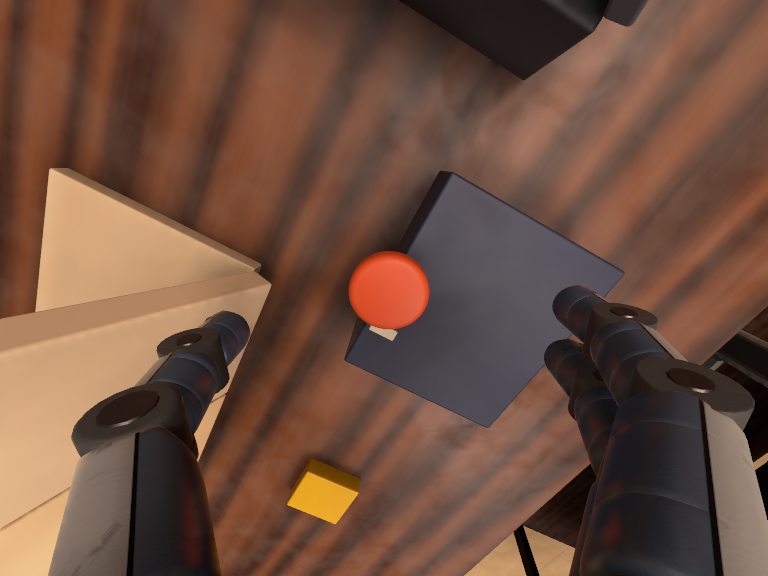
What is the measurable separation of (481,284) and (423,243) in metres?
0.044

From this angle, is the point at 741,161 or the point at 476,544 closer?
the point at 741,161

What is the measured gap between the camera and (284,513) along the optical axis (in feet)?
1.225

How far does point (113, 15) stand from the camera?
0.664ft

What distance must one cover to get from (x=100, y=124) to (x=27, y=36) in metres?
0.062

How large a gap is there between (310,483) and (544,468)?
242 mm

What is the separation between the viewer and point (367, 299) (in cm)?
16.8

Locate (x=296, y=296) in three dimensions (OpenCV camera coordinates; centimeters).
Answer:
(-7.5, 0.7, 26.8)

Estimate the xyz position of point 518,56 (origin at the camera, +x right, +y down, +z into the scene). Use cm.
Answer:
(7.5, -13.0, 17.6)

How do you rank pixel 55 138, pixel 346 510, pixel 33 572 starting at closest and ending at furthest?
pixel 33 572
pixel 55 138
pixel 346 510

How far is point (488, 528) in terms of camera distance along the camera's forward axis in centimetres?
36.1

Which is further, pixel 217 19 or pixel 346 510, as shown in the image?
pixel 346 510

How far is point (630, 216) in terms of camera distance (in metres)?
0.228

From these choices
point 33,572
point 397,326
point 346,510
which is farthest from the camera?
point 346,510

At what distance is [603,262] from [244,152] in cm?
24.8

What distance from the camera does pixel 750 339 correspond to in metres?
0.711

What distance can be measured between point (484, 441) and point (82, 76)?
1.448 feet

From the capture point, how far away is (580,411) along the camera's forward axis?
0.317ft

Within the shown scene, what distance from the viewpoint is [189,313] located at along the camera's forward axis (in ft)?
0.591

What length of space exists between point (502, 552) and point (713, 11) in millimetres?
2137

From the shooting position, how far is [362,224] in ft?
0.794

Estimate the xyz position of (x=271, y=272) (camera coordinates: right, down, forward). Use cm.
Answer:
(-9.4, -1.3, 26.1)
